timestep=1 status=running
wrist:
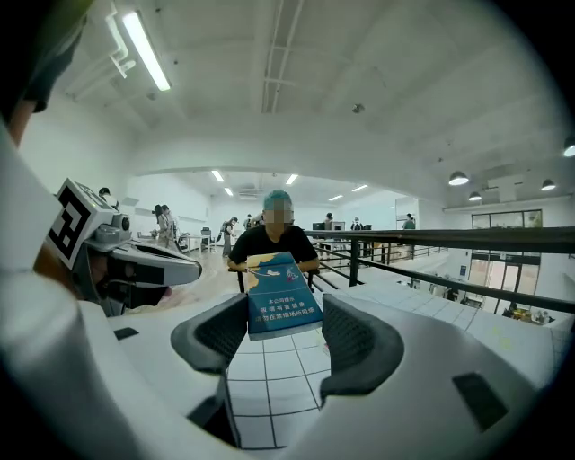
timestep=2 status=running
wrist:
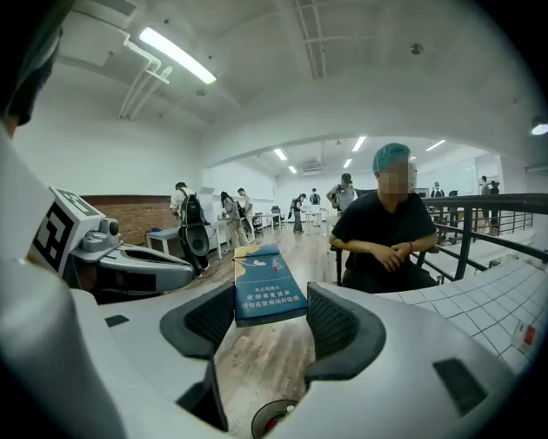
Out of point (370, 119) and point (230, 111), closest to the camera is point (370, 119).
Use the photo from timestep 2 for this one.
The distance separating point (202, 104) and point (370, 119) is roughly 3.1m.
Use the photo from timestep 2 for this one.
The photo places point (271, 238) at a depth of 4.3m.
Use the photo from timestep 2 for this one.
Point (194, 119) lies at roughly 2.1m from the camera.
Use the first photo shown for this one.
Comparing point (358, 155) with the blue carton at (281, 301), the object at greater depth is point (358, 155).
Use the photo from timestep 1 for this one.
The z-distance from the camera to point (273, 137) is 2.3m.
